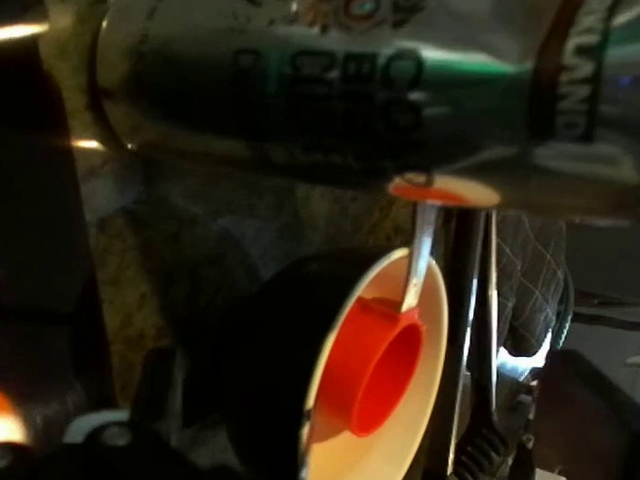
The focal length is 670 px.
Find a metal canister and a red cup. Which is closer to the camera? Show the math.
Metal canister: at (535, 91), depth: about 11.8 cm
Red cup: at (373, 360), depth: about 24.3 cm
Comparison: 11.8 < 24.3
Closer to the camera: metal canister
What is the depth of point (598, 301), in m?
2.022
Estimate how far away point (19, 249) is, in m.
0.188
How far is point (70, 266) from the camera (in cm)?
20.3
